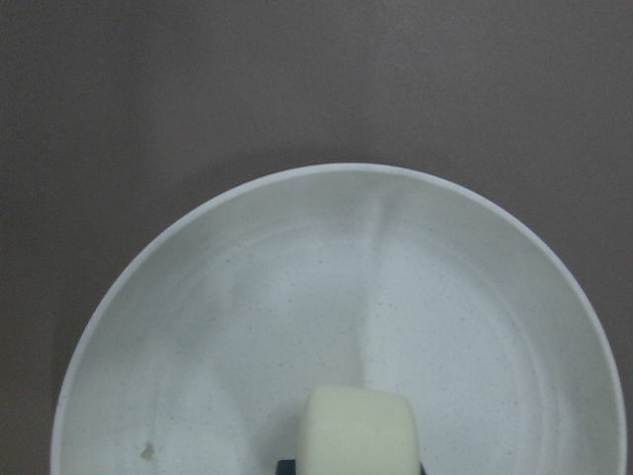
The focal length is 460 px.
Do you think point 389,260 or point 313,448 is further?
point 389,260

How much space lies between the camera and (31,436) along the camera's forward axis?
0.573ft

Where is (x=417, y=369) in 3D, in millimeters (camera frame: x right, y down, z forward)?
(40, 52, 184)

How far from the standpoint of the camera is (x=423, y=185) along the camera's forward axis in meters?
0.169

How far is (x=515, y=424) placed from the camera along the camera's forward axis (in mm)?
185

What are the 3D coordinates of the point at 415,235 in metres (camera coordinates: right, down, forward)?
(0.039, -0.002, 0.181)

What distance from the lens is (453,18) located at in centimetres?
19.4

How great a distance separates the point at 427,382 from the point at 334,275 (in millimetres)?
57

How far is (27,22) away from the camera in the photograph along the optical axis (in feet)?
0.585

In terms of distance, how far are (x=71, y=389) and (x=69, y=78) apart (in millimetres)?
117

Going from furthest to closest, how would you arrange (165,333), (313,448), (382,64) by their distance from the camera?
(382,64) → (165,333) → (313,448)

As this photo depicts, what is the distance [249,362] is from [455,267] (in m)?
0.089

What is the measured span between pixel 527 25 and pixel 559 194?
0.074 metres

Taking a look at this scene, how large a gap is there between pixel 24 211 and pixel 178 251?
0.224ft

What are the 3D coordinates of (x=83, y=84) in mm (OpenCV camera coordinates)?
(-91, -61, 180)

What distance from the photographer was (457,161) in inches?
7.58

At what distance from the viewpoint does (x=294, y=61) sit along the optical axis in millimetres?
188

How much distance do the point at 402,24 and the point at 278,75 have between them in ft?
0.185

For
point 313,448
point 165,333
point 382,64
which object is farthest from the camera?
point 382,64

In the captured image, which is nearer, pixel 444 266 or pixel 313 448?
pixel 313 448

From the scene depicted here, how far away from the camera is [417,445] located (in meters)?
0.132

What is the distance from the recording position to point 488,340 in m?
0.186
